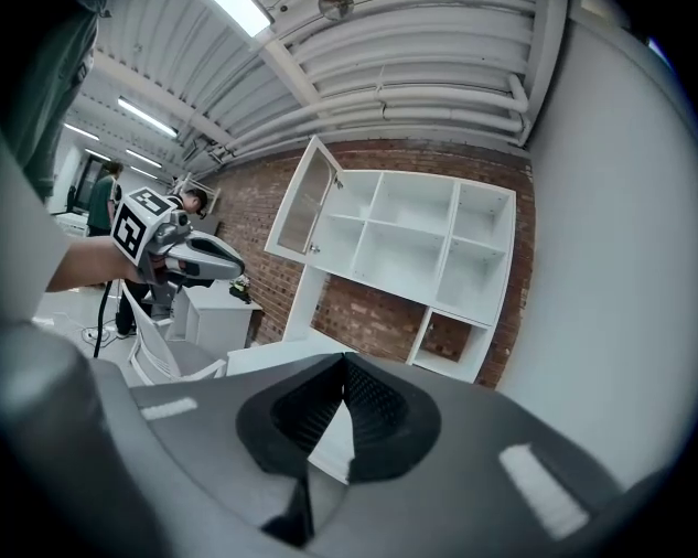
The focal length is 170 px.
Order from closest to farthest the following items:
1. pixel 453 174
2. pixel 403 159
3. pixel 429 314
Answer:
1. pixel 429 314
2. pixel 453 174
3. pixel 403 159

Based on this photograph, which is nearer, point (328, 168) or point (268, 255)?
point (328, 168)

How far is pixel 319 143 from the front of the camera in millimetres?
735

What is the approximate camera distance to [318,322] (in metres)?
1.266

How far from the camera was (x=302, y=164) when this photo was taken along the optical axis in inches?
28.12

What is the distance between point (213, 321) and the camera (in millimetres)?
1082

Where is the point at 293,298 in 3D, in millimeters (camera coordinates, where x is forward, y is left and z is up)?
(1399, 475, -168)

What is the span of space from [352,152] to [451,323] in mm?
1608

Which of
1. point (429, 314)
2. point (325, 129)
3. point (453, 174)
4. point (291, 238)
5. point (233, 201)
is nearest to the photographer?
point (429, 314)

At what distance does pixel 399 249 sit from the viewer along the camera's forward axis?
1.008 metres

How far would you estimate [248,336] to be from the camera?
159.7 centimetres

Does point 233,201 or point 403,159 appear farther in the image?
point 233,201

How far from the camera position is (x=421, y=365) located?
66.7 cm

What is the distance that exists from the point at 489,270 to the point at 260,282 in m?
1.850

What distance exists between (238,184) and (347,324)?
2.657m

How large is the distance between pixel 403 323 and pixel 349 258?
560mm

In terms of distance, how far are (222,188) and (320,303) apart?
301.4 cm

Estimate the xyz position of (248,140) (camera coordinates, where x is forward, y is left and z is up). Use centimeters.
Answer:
(159.3, 131.7, 180.5)

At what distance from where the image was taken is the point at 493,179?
838mm

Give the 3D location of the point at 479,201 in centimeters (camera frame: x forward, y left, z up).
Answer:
(72.6, -71.2, 41.9)

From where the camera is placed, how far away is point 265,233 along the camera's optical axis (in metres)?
1.652

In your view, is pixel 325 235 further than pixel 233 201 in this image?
No

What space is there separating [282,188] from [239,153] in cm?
129.8
